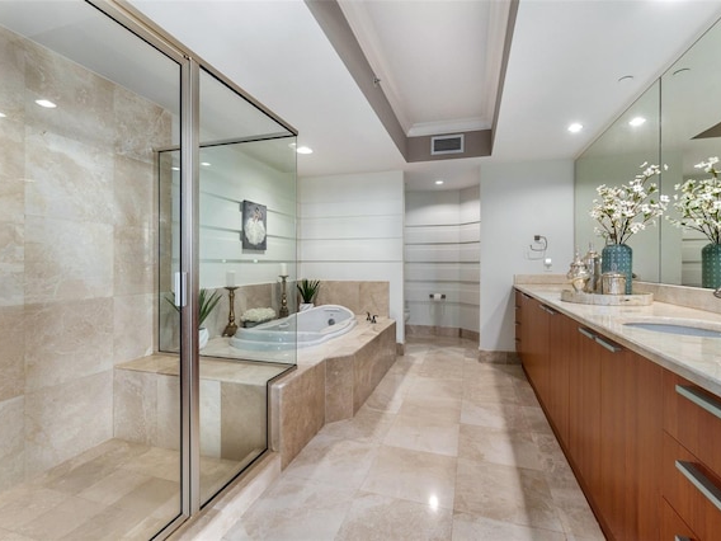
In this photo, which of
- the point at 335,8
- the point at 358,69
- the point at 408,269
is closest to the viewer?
the point at 335,8

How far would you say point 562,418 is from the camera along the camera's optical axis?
1.92 metres

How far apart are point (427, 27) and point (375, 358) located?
8.45 ft

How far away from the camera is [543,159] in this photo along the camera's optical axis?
3.67 meters

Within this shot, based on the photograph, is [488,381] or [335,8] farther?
[488,381]

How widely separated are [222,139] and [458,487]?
2400 millimetres

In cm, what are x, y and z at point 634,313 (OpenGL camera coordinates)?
(149, -23, -176)

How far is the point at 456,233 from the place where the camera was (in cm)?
519

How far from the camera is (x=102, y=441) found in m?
2.06

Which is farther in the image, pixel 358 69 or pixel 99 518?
pixel 358 69

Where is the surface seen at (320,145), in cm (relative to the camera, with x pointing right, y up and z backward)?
(-38, 121, -324)

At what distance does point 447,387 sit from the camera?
3044 mm

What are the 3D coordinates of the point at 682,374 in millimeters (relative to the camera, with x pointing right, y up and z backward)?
(775, -249, -777)

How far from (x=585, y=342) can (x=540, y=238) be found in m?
2.50

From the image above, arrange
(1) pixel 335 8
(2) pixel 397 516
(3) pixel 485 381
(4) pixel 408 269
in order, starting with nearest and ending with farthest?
(2) pixel 397 516 → (1) pixel 335 8 → (3) pixel 485 381 → (4) pixel 408 269

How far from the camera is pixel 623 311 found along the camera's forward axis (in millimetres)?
1806

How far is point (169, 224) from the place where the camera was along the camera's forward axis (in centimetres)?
215

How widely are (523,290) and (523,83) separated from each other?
6.15 feet

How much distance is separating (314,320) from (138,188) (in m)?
2.20

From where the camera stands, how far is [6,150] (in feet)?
5.50

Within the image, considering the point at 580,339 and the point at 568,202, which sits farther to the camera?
the point at 568,202

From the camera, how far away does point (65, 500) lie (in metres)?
1.61

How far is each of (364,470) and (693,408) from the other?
1.52 m
